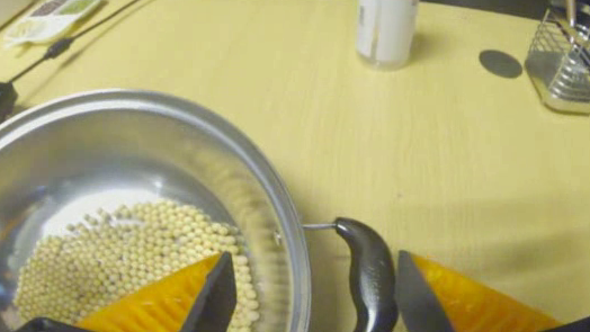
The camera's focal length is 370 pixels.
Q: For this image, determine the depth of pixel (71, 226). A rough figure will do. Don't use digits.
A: Twenty-five centimetres
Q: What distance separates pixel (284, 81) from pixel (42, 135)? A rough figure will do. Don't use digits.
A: Twenty-three centimetres
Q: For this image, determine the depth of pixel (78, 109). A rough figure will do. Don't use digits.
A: Twenty-two centimetres
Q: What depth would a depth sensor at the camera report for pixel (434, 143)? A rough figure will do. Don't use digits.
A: Twenty-nine centimetres
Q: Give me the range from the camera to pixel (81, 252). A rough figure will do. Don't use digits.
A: Twenty-four centimetres
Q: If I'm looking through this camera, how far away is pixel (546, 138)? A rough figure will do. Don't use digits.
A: Twenty-nine centimetres
